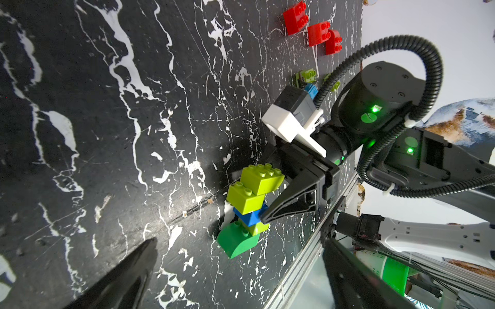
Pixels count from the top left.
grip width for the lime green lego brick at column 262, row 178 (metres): 0.032
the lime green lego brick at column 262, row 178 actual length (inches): 2.1
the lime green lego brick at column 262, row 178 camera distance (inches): 7.4
